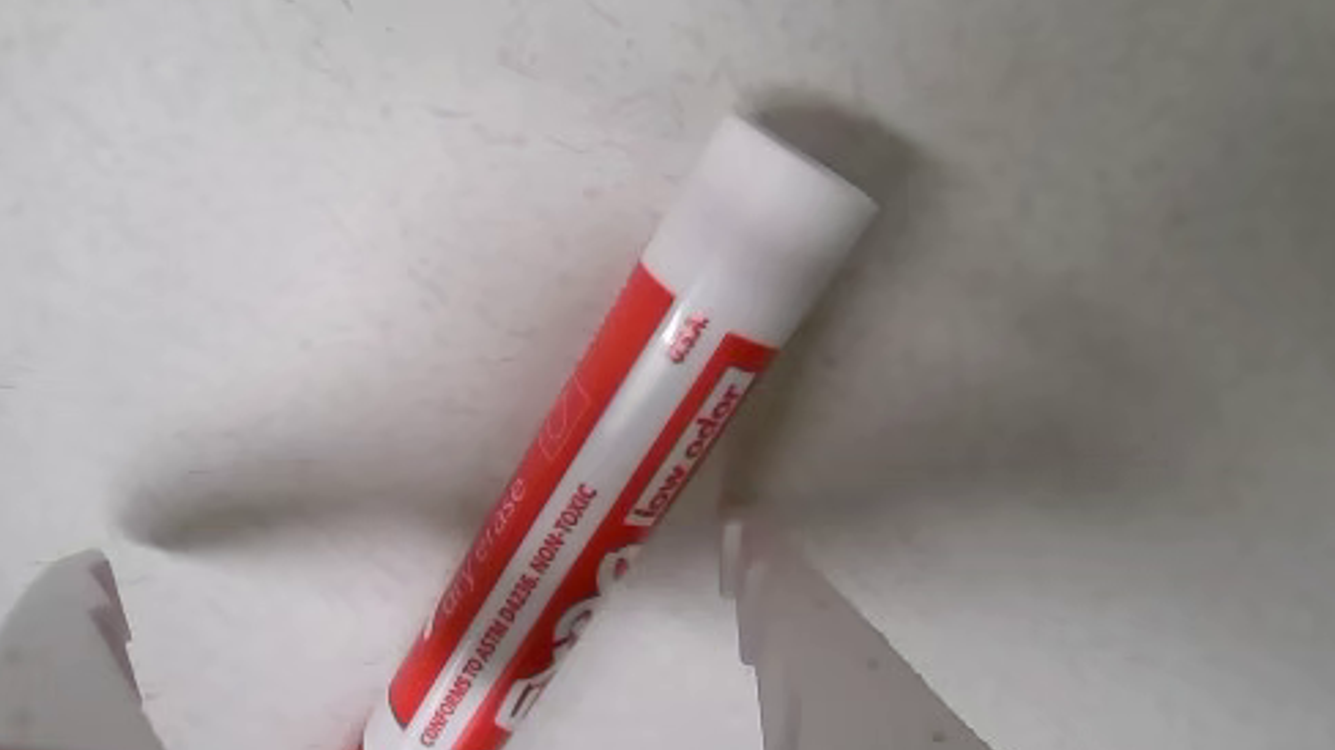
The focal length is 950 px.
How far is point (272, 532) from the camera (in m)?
0.108
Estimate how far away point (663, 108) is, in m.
0.094
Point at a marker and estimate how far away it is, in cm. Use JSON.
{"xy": [764, 223], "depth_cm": 8.8}
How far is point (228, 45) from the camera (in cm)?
8.8
